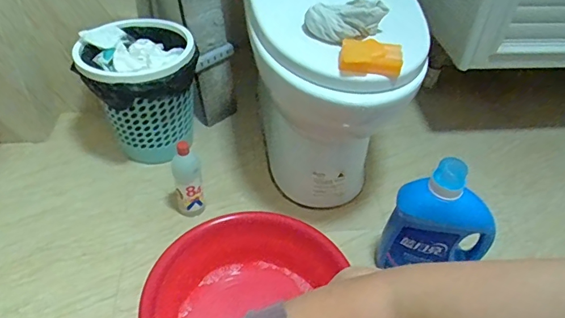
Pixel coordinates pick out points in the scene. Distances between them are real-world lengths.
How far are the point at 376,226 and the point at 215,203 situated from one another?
15.10 inches

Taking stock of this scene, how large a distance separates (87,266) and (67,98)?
53.7cm

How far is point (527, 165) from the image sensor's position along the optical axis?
1.21 metres

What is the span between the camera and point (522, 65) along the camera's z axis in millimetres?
1064

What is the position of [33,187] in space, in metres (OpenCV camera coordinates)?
(-0.598, 0.069, 1.065)

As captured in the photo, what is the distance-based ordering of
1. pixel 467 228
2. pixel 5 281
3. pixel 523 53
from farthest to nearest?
pixel 523 53 → pixel 5 281 → pixel 467 228

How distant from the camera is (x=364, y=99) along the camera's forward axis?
0.74 m

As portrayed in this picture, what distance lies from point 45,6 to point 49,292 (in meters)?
0.66

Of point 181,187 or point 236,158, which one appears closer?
point 181,187

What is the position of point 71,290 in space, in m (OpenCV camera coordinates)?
(-0.415, 0.259, 0.872)

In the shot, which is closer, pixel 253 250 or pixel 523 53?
pixel 253 250

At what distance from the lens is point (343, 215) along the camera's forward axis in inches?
41.03

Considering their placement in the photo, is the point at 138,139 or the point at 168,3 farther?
the point at 168,3

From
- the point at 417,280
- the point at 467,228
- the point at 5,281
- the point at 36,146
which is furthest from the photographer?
the point at 36,146

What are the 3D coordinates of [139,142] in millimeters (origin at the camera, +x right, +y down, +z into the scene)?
(-346, -39, 1075)

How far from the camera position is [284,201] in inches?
42.05

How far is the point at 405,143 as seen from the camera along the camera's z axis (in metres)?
1.19

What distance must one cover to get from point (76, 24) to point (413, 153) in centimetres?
91.8

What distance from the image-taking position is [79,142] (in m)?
1.21

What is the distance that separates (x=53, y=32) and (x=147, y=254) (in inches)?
24.06

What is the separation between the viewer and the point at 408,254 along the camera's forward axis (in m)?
0.87

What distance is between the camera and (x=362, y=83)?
2.396ft

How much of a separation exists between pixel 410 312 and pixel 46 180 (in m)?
1.01
